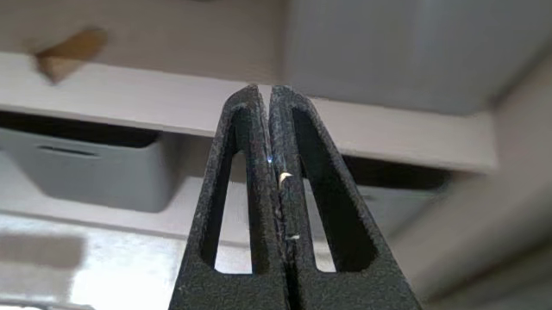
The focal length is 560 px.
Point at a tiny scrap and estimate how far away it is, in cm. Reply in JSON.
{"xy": [59, 60], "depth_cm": 62.6}
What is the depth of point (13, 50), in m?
0.633
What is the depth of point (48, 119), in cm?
75.2
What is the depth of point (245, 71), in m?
0.632
